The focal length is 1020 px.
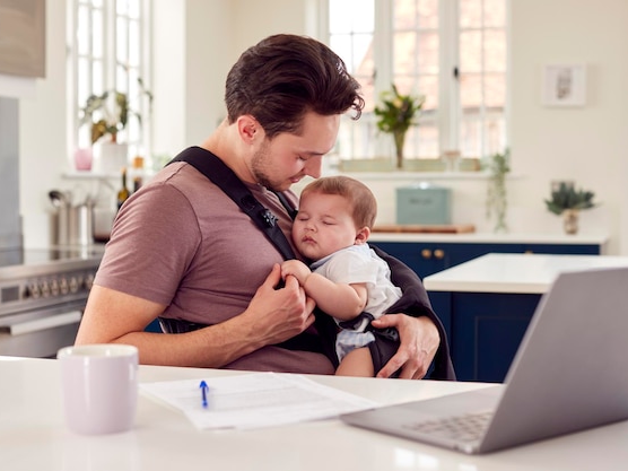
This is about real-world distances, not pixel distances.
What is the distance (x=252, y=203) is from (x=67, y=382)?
962 millimetres

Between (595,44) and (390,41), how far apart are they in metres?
1.35

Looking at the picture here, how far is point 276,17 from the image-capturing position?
22.3ft

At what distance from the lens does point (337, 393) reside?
1.43 meters

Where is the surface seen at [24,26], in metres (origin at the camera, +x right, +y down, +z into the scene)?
(-1.16, -0.84, 4.10)

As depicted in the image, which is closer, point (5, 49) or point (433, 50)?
point (5, 49)

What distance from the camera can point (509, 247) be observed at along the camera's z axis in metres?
5.78

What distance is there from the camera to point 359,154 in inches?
271

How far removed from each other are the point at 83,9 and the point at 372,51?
2.05 metres

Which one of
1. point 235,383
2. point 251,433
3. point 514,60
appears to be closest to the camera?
point 251,433

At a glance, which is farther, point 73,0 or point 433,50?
point 433,50

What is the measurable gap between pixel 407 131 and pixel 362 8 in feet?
3.01

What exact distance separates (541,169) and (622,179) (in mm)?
485

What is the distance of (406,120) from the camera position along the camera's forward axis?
253 inches

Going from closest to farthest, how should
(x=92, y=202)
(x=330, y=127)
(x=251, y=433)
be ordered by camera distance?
(x=251, y=433)
(x=330, y=127)
(x=92, y=202)

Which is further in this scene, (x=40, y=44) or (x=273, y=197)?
(x=40, y=44)

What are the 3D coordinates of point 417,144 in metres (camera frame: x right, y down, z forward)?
(0.68, -0.61, 6.77)

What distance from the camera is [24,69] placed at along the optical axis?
13.5ft

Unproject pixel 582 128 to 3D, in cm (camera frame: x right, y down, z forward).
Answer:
(162, -65, 618)

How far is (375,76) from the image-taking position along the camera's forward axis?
6807 mm

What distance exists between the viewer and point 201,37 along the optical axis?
6.40 meters

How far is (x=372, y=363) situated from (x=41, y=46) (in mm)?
2656

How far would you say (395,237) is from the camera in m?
5.90
